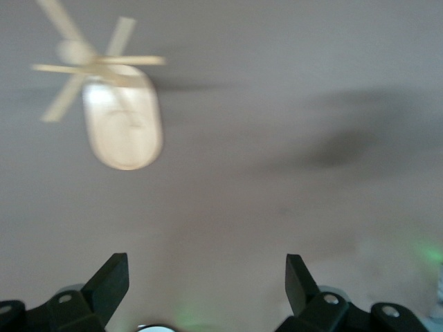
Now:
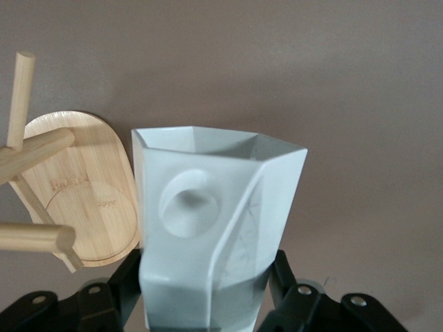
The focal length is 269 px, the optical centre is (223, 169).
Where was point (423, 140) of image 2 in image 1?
[352, 113]
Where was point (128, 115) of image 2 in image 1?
[156, 72]
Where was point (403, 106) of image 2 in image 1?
[337, 87]
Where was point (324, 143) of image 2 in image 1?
[282, 106]
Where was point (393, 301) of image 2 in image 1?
[334, 236]
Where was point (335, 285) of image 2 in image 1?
[289, 215]
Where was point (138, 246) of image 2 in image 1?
[153, 161]
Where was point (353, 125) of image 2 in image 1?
[302, 96]
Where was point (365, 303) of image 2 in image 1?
on the gripper
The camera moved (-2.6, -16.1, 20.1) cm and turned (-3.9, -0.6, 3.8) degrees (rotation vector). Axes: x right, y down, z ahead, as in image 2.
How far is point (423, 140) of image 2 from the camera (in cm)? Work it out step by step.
Match in image 1: (352, 113)
Lens distortion: small
Without the rotation = (352, 113) rotated by (3.9, 0.6, -3.8) degrees = (353, 84)
Disparity in x = 353 - 423 = -70 px
Pixels from centre = 353 - 223 = 130 px
Depth = (focal length · move right - pixels from centre · move ahead) / disparity = (269 · (-2.6) - 130 · 20.1) / (-70) = (-699.4 - 2613) / (-70) = -3312.4 / (-70) = 47.3 cm
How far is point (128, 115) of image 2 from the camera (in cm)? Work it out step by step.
Match in image 1: (156, 72)
Lens distortion: small
Without the rotation = (156, 72) rotated by (3.9, 0.6, -3.8) degrees = (150, 56)
Disparity in y = 56 - 115 = -59 px
Pixels from centre = 56 - 169 = -113 px
Depth = (focal length · move down - pixels from centre · move ahead) / disparity = (269 · (-16.1) - (-113) · 20.1) / (-59) = (-4330.9 - (-2271.3)) / (-59) = -2059.6 / (-59) = 34.9 cm
